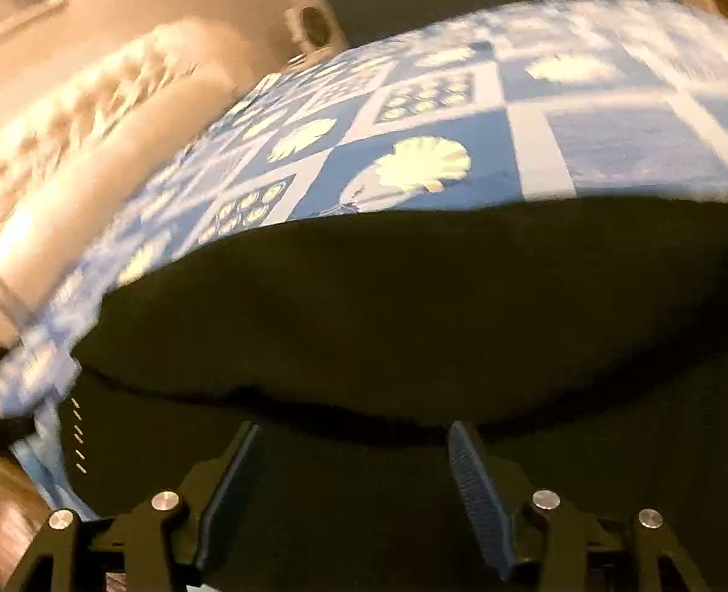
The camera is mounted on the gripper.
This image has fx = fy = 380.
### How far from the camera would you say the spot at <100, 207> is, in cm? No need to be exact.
~97 centimeters

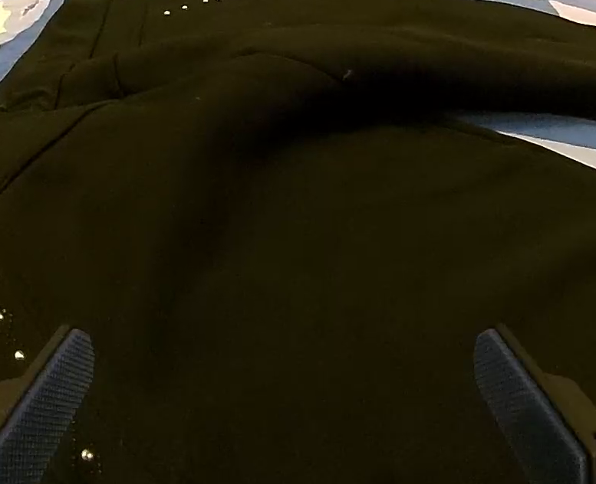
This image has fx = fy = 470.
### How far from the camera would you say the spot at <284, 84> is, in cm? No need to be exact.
~22 centimeters

